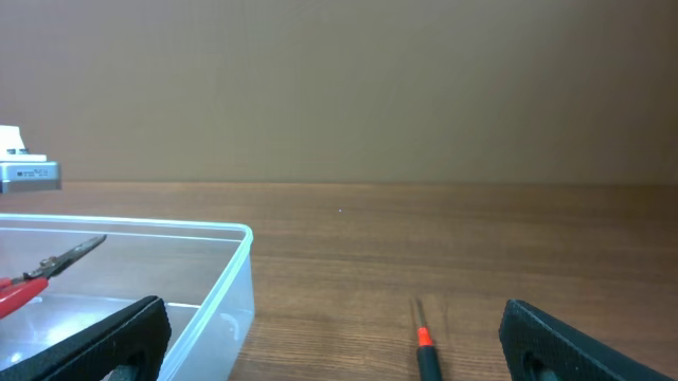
In a selfie-style mirrored version of this photo, is the pliers @ column 19, row 289 on the left side? -> no
Suppose I mirror this picture across its vertical axis. Would the container @ column 173, row 259 then appear on the right or left? -> right
